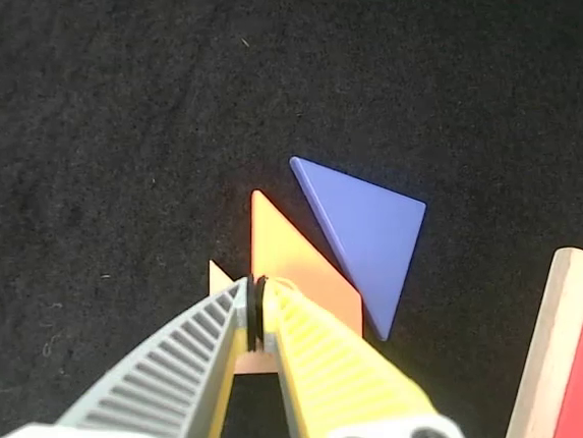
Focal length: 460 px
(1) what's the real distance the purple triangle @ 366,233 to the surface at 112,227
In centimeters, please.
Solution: The distance is about 8.2 cm.
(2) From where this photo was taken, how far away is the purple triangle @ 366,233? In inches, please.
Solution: Somewhere near 6.0 in.
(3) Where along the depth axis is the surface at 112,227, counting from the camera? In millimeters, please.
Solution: Roughly 147 mm.
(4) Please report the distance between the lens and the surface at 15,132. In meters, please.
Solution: It's about 0.145 m away.
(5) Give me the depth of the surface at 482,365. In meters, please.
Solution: The depth is 0.161 m.
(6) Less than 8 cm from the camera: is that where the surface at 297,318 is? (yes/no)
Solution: no
